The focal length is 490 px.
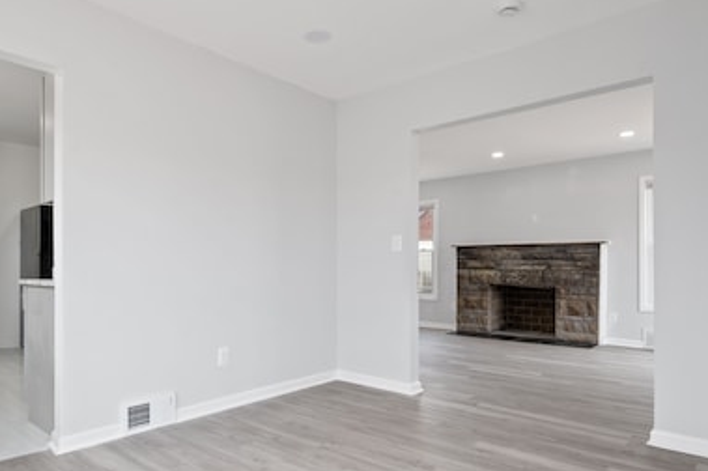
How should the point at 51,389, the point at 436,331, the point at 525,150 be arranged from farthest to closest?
the point at 436,331 > the point at 525,150 > the point at 51,389

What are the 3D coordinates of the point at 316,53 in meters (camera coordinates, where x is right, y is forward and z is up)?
(-0.29, 3.59, 1.29)

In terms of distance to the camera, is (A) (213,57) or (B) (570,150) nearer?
(A) (213,57)

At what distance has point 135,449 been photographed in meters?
2.54

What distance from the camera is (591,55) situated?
329 centimetres

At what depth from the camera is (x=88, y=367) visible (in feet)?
8.52

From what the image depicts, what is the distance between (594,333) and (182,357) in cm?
560

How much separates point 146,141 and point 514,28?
7.90ft

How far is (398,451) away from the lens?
268cm

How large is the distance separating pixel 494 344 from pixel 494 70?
4036 millimetres

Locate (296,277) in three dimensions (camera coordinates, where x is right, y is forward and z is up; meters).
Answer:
(-0.50, 4.07, -0.36)

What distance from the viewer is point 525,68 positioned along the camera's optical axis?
3537mm

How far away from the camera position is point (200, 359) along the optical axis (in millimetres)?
3245

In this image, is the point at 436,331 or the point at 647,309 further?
the point at 436,331

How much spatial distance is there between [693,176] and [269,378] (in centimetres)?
299

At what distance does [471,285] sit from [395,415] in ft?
15.4

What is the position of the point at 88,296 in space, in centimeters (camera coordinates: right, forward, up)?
(-151, 263, -35)

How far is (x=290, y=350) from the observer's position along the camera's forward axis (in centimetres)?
396

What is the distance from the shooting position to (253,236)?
371 centimetres

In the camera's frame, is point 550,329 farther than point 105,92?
Yes

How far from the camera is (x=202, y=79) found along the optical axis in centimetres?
338

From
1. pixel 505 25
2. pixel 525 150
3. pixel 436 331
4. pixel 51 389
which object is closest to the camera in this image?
pixel 51 389

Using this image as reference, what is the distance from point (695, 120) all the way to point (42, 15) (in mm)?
3574
